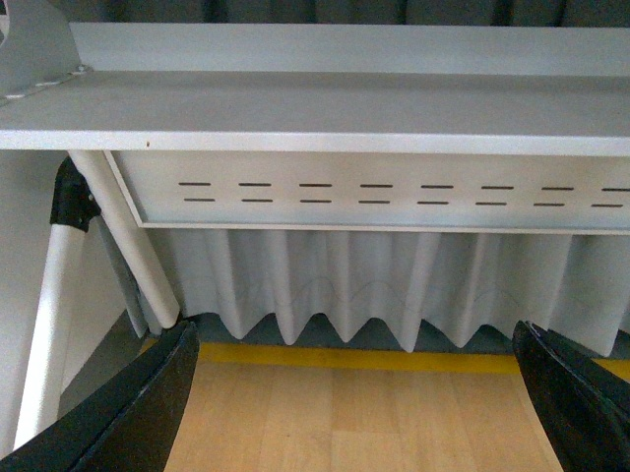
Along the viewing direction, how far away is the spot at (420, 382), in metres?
approx. 0.728m
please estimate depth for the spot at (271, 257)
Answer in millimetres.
approx. 715mm
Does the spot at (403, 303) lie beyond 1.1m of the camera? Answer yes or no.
no
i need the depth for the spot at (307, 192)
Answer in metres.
approx. 0.566m
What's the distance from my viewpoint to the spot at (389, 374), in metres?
approx. 0.738m
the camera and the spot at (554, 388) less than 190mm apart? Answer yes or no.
yes
